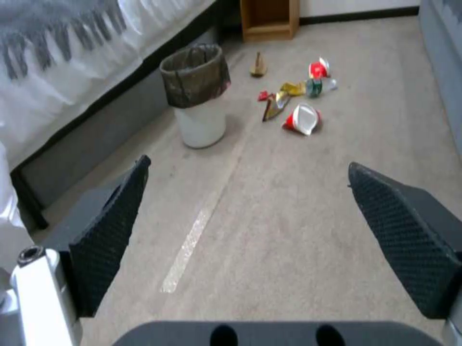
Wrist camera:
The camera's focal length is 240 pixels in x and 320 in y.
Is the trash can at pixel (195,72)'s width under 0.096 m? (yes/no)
No.
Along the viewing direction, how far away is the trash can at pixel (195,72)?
32.5 in.
